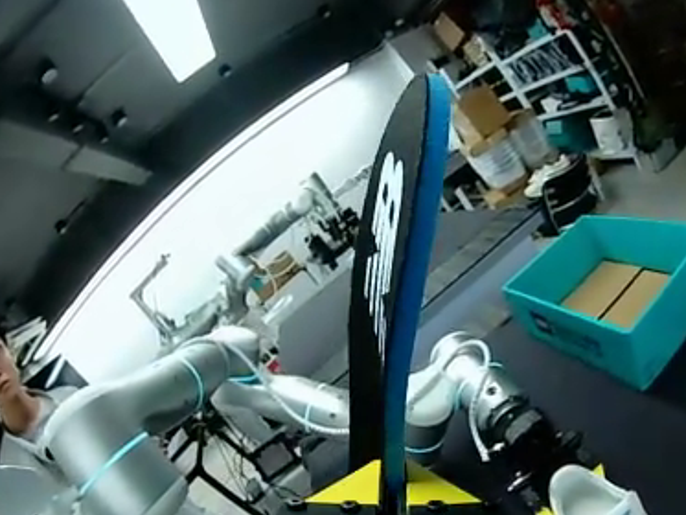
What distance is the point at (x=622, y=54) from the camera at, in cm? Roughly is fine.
roughly 227 centimeters
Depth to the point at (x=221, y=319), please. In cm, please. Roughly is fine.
roughly 182 centimeters
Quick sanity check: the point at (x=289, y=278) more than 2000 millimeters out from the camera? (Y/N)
Y
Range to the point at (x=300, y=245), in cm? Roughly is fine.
roughly 459 centimeters
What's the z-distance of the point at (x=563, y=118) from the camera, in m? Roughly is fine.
roughly 3.25 meters
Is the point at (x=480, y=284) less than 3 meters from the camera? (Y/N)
Y
